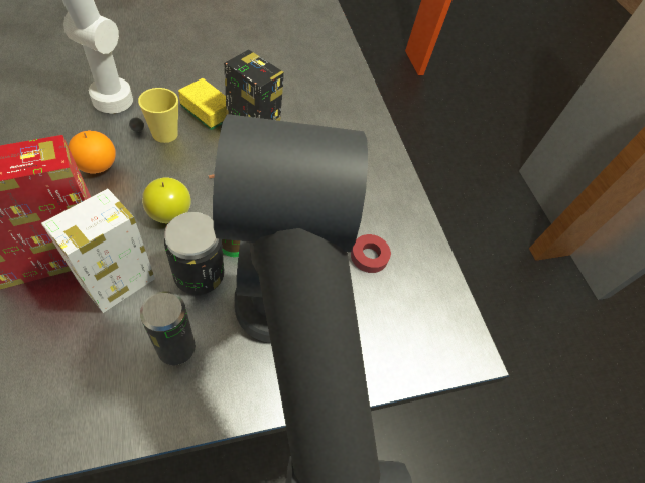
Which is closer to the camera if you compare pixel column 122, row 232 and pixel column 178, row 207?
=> Pixel column 122, row 232 is closer.
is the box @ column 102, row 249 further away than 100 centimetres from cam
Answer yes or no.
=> No.
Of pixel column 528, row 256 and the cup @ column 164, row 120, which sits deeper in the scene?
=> The more distant is pixel column 528, row 256.
